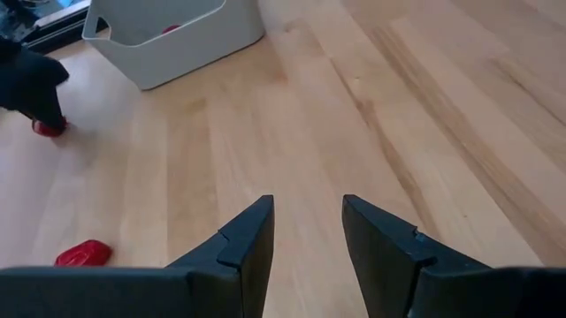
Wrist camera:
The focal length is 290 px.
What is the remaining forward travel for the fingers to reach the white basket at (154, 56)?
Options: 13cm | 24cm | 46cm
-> 24cm
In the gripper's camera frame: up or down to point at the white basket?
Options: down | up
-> up
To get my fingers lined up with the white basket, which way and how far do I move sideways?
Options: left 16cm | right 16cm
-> left 16cm
